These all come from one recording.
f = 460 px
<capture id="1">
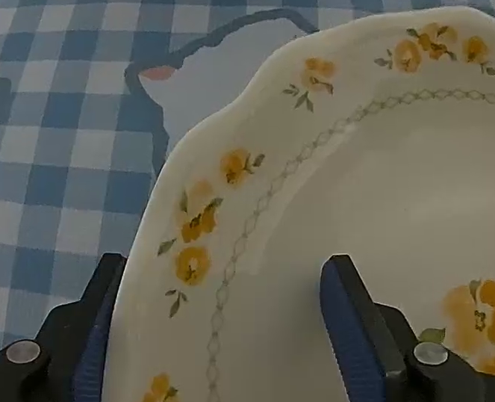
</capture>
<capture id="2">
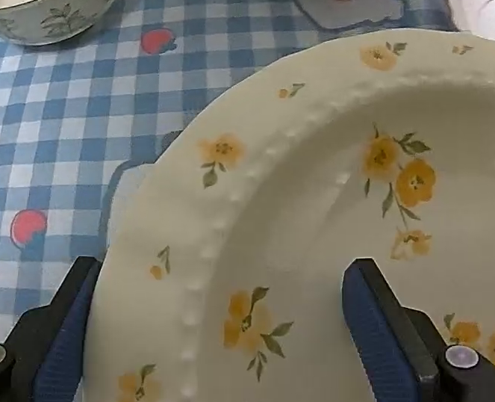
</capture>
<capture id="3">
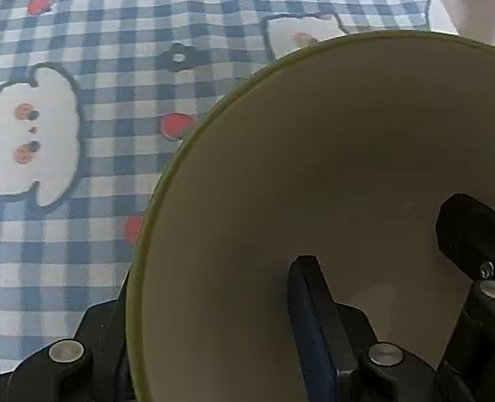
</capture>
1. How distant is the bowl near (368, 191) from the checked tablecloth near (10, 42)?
12.9 inches
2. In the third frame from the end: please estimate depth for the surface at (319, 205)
5.3 inches
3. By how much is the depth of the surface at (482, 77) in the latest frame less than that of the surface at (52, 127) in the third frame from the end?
1.7 inches
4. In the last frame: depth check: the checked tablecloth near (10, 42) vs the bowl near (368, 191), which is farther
the checked tablecloth
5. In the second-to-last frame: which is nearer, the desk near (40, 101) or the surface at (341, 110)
the surface at (341, 110)
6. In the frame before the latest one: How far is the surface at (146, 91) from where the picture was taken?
10.3 inches
